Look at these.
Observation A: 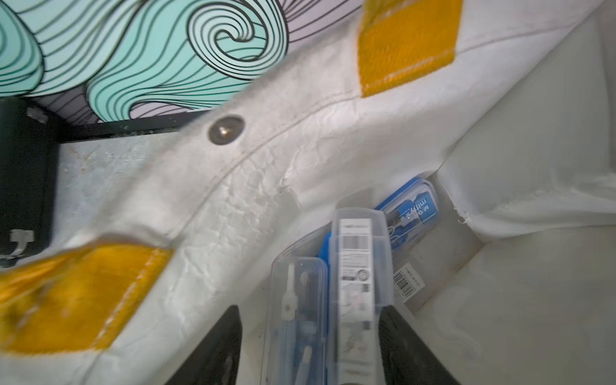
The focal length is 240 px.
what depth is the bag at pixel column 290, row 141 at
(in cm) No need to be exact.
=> 10 cm.
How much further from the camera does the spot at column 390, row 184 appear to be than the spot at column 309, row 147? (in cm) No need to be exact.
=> 10 cm.
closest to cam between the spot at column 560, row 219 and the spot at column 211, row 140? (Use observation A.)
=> The spot at column 211, row 140.
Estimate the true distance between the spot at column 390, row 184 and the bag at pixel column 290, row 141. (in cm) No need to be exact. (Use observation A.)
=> 13 cm.
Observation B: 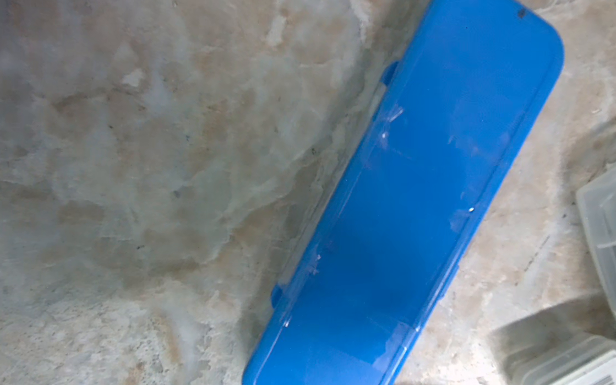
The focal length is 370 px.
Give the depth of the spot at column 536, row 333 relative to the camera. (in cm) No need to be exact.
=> 14 cm.
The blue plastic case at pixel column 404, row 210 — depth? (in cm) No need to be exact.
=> 13 cm.
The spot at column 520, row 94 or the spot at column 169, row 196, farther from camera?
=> The spot at column 169, row 196.
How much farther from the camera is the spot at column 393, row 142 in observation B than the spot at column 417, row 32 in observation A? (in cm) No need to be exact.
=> 5 cm.
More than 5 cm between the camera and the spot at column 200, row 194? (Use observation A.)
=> Yep.
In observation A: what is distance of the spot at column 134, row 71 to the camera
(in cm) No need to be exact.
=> 30 cm.
